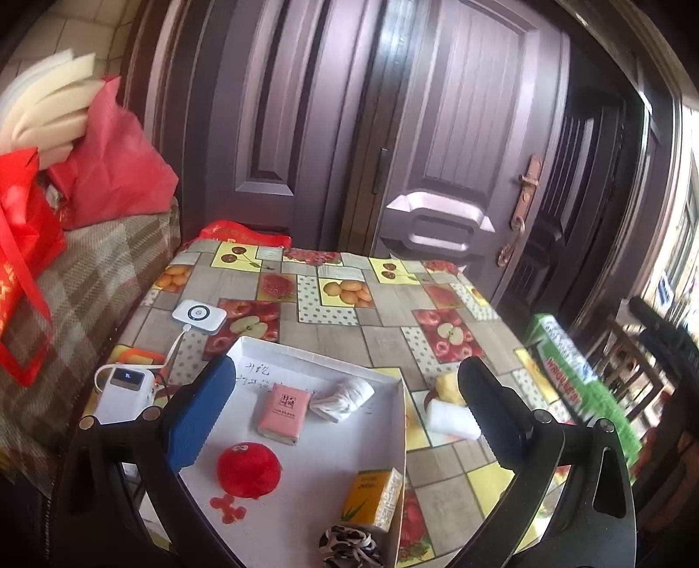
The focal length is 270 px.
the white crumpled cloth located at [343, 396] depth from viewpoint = 0.333m
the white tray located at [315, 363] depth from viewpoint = 0.381m
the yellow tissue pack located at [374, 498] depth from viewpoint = 0.204m
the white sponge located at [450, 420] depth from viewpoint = 0.344m
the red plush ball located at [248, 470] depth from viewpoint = 0.198m
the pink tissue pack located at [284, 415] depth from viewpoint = 0.291m
